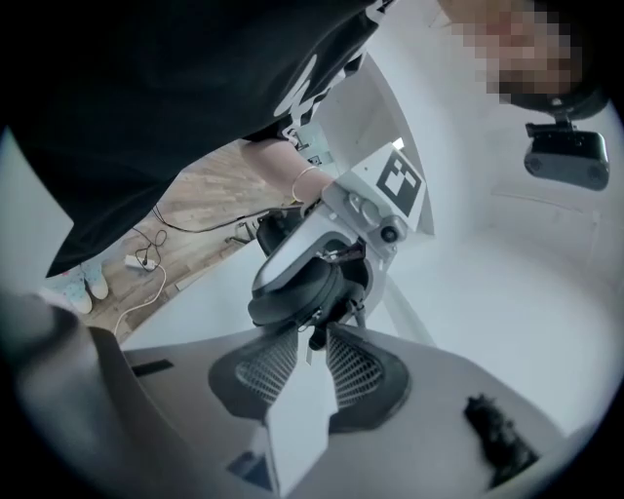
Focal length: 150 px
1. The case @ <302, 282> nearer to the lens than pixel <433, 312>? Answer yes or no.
Yes.
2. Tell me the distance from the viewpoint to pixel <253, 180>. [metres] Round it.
Around 2.50 m.
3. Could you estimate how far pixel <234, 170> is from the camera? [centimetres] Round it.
Around 201 cm.
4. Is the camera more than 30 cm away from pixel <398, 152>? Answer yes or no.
No.
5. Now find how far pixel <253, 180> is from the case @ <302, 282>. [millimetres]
Around 2940 mm.
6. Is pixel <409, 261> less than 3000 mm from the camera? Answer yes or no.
Yes.
